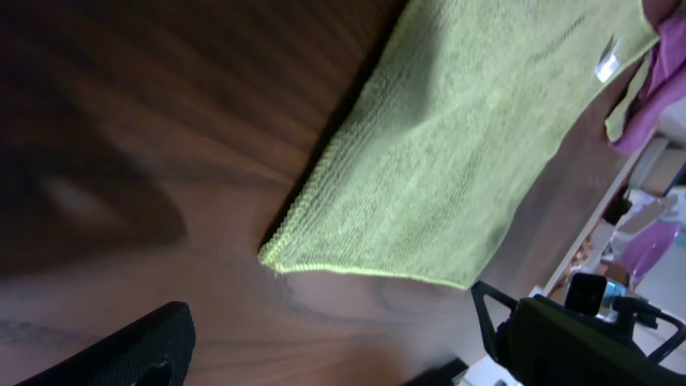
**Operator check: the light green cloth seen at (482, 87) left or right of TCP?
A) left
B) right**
B) right

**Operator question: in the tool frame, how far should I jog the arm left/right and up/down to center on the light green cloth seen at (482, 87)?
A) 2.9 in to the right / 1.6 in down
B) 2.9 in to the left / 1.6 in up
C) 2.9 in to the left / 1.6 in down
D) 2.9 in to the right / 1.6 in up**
D) 2.9 in to the right / 1.6 in up

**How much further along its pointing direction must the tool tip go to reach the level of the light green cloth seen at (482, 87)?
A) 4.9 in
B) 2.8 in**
A) 4.9 in

